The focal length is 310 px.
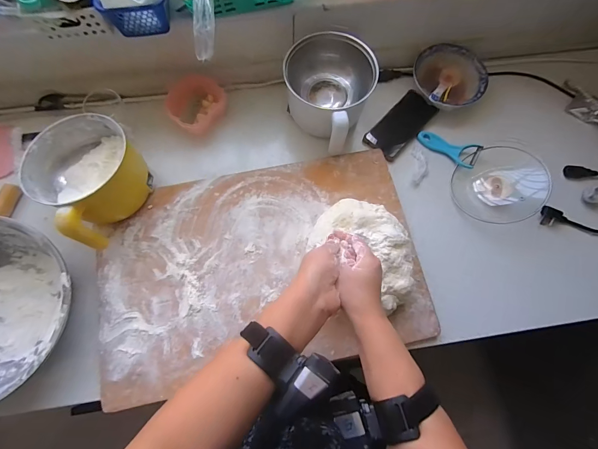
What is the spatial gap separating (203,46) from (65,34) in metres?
0.236

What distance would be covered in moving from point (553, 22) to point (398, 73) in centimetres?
32.8

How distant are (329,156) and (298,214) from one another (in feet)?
0.445

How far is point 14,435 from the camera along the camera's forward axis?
125.1 centimetres

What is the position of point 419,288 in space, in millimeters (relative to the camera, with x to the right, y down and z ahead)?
(214, 114, 558)

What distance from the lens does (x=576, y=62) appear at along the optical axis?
67.1 cm

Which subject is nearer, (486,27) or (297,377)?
(297,377)

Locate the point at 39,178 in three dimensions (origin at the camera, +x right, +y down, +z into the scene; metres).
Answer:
(-0.432, -0.076, 0.517)

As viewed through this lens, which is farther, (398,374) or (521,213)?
(521,213)

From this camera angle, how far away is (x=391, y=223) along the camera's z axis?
0.511 meters

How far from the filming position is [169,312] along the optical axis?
0.537m

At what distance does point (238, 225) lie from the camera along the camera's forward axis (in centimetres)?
58.2

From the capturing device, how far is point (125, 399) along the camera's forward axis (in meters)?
0.498

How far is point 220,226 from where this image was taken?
58.2cm

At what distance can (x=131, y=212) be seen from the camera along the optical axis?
1.889ft

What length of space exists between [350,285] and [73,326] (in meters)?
0.504

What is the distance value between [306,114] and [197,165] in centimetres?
27.7

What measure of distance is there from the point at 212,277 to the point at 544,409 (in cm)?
104.5

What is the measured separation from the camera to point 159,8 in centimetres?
48.4

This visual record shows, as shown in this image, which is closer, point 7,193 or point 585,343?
point 7,193

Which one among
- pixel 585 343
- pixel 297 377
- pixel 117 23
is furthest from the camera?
pixel 585 343

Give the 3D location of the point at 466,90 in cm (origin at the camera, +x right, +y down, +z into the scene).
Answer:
(36.7, -29.3, 67.7)

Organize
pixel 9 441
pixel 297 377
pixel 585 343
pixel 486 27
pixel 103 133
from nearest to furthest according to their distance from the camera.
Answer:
pixel 297 377
pixel 103 133
pixel 486 27
pixel 585 343
pixel 9 441
